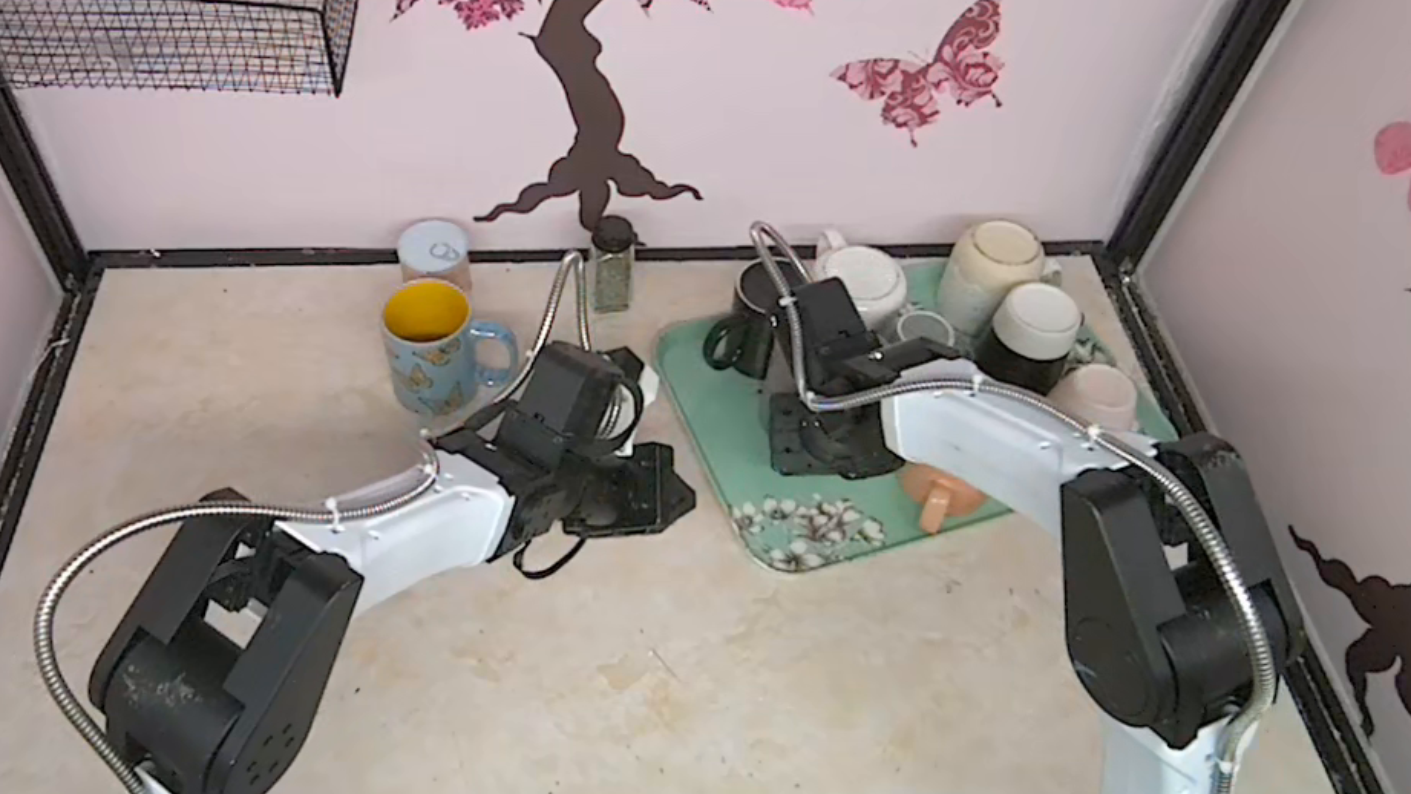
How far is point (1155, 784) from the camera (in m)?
0.58
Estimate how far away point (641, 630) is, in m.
0.95
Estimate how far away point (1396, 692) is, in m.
0.91
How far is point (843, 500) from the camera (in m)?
1.03
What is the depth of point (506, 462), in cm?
72.5
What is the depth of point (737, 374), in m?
1.12
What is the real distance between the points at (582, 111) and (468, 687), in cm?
59.1
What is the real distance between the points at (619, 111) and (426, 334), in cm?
32.8
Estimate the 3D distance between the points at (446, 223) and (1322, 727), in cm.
92.6
